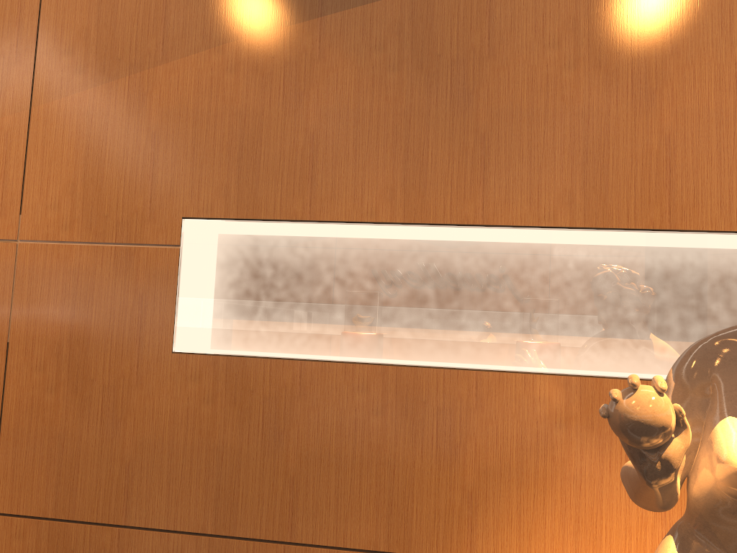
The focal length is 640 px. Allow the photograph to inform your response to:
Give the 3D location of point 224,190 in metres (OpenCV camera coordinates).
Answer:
(-0.43, -0.26, 1.92)

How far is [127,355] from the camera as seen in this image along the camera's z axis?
1916mm

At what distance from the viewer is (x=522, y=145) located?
5.92ft

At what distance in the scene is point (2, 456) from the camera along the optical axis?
1944 mm

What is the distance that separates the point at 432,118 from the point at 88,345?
124cm

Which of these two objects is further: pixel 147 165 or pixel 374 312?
pixel 147 165

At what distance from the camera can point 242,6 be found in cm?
196

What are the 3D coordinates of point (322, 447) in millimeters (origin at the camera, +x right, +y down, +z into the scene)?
(-132, 485, 1810)

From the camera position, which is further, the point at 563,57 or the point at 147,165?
the point at 147,165

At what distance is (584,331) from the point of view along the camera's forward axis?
1.74 metres

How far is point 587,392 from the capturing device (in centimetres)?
172

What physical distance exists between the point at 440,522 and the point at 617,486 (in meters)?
0.48

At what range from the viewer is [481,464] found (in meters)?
1.74

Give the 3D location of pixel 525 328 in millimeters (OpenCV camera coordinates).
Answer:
(433, 144, 1764)

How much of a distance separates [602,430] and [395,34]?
1262 millimetres

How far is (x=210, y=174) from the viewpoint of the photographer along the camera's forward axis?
193 centimetres

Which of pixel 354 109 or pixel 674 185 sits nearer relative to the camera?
pixel 674 185

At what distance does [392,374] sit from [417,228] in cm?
42

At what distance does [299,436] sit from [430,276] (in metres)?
0.59

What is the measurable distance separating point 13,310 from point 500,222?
1.51 m

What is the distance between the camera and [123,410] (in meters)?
1.90
